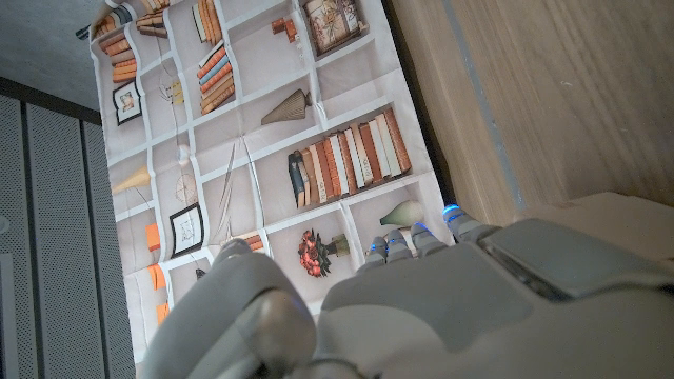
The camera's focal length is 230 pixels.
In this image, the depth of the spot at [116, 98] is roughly 69 centimeters.
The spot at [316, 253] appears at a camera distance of 50 centimeters.
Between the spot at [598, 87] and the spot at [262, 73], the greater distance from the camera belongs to the spot at [262, 73].
